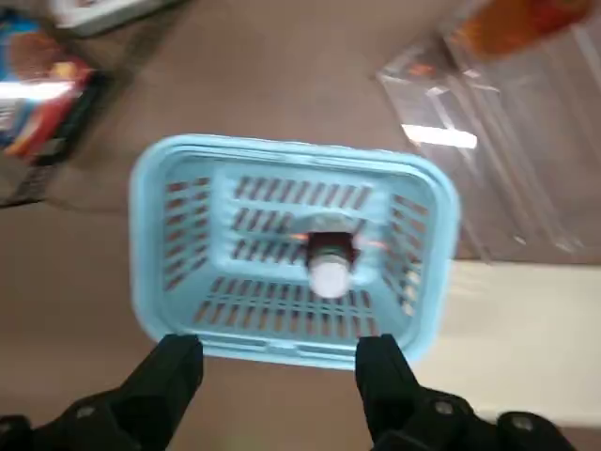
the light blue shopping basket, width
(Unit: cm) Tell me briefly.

That'd be about 32.5 centimetres.

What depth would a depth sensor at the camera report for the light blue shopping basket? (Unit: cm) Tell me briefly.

The camera is 37.5 centimetres from the light blue shopping basket.

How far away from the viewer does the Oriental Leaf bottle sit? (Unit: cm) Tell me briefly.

It's 34.5 centimetres away.

